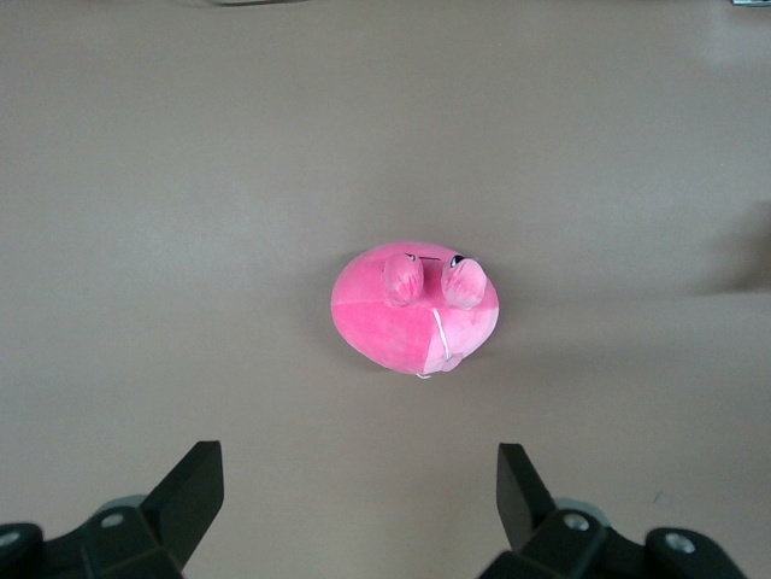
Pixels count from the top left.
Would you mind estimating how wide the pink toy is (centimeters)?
roughly 17.4 cm
